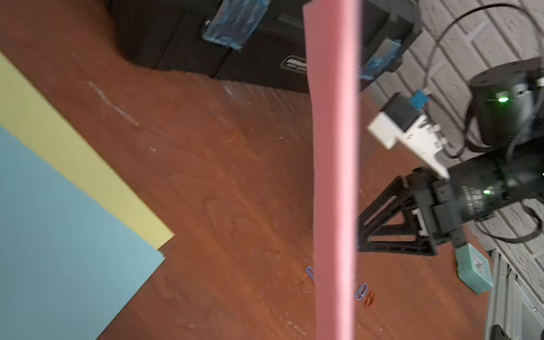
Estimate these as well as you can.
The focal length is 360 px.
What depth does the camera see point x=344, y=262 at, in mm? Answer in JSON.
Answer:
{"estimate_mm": 73}
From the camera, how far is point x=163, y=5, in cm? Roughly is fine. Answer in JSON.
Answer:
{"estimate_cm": 34}
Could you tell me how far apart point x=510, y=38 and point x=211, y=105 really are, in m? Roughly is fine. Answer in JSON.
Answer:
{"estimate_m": 0.51}
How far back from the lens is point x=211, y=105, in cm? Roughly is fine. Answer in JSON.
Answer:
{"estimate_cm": 44}
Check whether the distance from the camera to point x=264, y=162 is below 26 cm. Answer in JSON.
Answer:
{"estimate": false}
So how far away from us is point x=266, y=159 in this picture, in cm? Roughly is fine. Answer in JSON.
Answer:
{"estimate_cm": 44}
